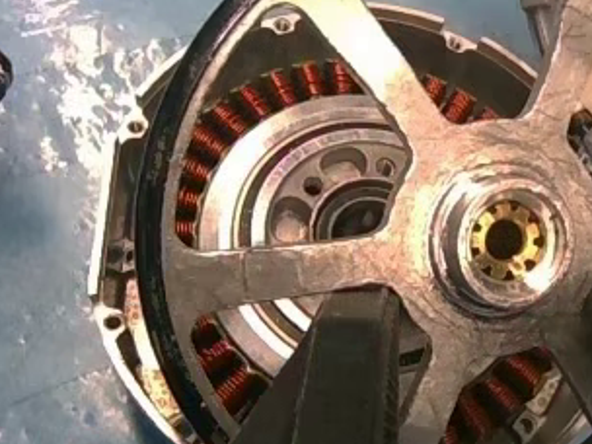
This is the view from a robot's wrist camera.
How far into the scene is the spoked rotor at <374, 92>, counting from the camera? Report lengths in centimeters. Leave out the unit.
9.3

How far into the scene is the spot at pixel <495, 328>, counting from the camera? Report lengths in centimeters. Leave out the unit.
9.1

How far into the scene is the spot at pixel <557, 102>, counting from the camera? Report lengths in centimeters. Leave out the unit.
9.4

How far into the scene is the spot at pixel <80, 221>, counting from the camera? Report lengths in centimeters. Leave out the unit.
16.9

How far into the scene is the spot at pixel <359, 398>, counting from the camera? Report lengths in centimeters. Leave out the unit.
7.1

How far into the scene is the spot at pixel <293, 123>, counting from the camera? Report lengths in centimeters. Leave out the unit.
13.0

